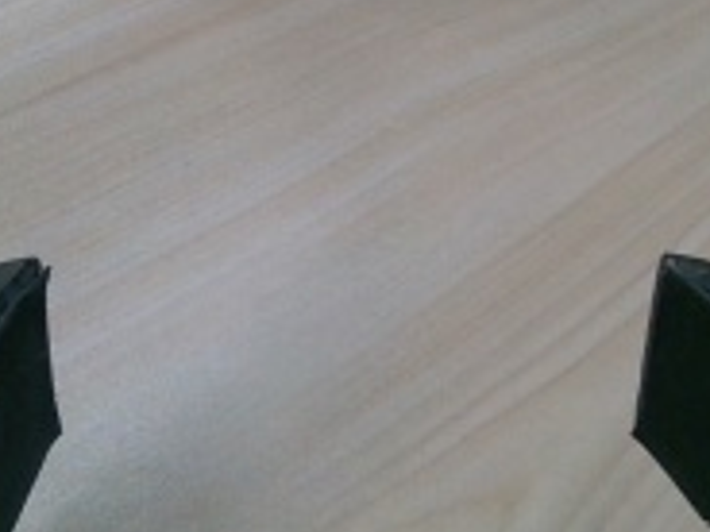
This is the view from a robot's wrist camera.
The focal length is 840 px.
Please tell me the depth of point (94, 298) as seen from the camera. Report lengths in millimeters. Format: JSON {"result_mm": 152}
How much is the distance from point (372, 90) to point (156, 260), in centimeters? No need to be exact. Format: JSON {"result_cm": 7}
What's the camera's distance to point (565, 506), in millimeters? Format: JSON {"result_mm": 159}
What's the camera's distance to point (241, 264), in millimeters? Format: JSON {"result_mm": 164}
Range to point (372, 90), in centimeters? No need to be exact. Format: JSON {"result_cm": 20}
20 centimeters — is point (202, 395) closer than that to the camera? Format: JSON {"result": true}
